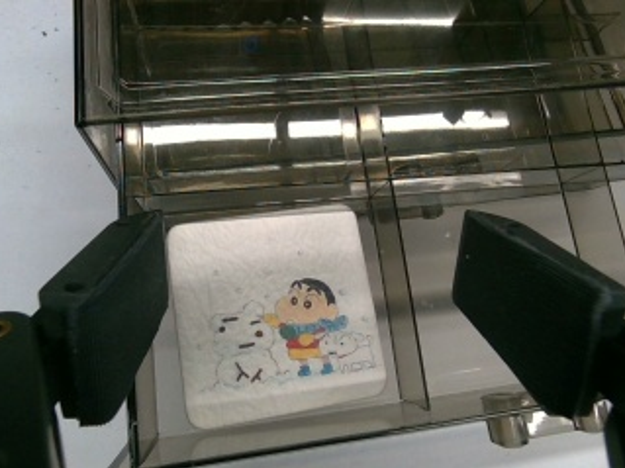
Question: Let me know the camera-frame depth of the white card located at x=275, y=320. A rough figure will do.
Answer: Approx. 12 cm

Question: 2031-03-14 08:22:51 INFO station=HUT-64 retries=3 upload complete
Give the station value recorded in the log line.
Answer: HUT-64

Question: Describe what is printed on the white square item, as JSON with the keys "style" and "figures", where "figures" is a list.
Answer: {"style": "cartoon", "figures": ["child with dark hair", "snowman", "white dog"]}

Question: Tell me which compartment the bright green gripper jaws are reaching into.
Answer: The jaws are black, not green; they're over the open front compartments.

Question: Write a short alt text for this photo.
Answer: Black gripper above a translucent organizer holding a cartoon-printed white square

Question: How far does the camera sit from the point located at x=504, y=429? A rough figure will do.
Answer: Approx. 12 cm

